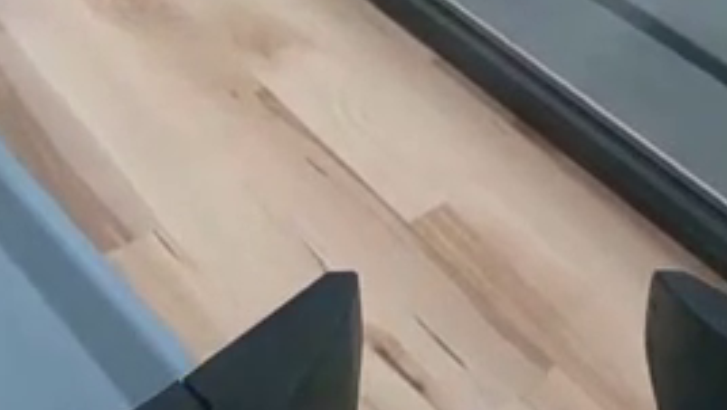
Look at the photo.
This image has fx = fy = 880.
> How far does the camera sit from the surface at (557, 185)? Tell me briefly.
Roughly 16.5 inches.
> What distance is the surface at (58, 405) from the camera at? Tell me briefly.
Roughly 12.6 inches.
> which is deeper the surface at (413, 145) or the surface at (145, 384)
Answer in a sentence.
The surface at (413, 145) is farther.
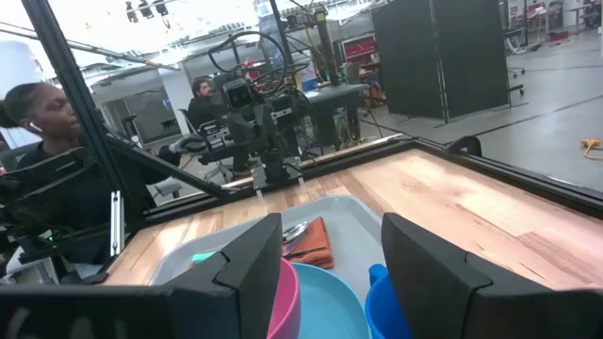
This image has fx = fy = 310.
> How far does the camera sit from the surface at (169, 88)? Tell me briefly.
Roughly 156.9 inches.
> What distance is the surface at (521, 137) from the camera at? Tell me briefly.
Roughly 120.4 inches.
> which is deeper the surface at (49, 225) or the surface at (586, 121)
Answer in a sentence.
The surface at (586, 121) is farther.
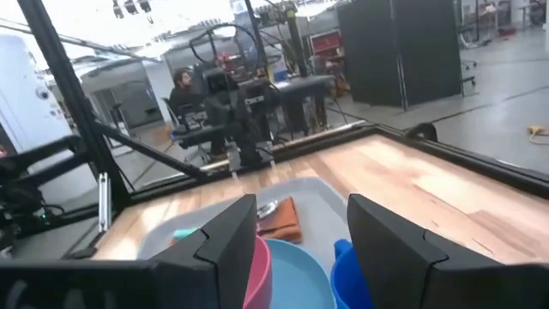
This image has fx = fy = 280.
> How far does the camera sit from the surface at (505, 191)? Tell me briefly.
Roughly 15.8 inches.
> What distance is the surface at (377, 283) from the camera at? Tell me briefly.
Roughly 3.2 inches.
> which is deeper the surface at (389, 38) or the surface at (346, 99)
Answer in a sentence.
The surface at (346, 99) is farther.
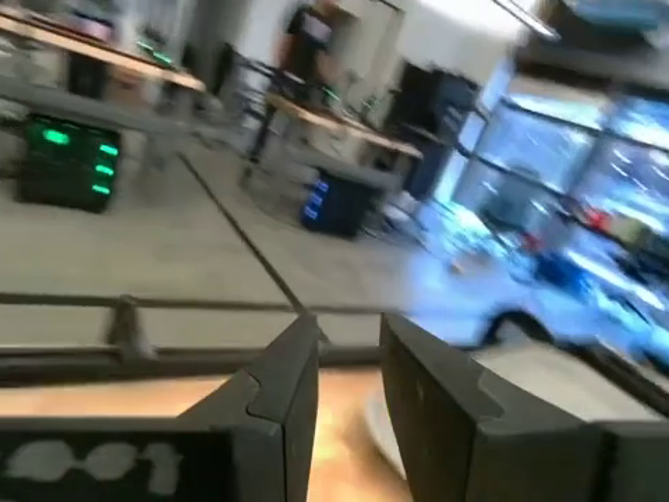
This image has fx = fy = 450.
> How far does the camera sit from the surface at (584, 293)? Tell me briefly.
Roughly 187.5 inches.
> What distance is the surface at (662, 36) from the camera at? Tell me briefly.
Roughly 169.7 inches.
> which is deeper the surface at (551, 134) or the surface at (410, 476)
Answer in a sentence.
The surface at (551, 134) is farther.
